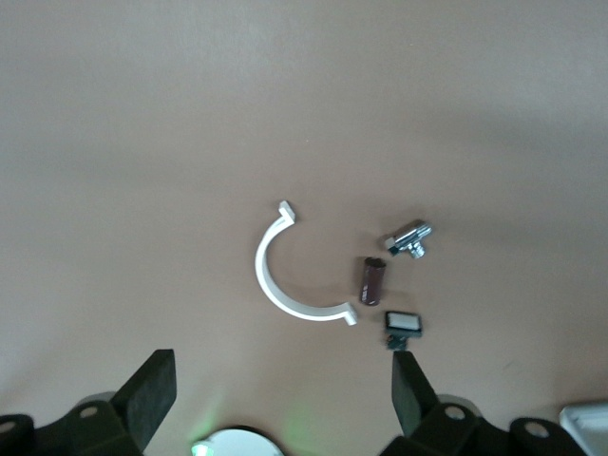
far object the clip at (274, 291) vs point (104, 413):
The clip at (274, 291).
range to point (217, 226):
0.510m.
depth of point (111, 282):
0.571m.
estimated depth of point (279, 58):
0.416m.
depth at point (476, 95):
0.406m.
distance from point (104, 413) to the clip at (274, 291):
0.420m.
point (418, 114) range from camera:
0.421m.
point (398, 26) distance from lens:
0.389m.
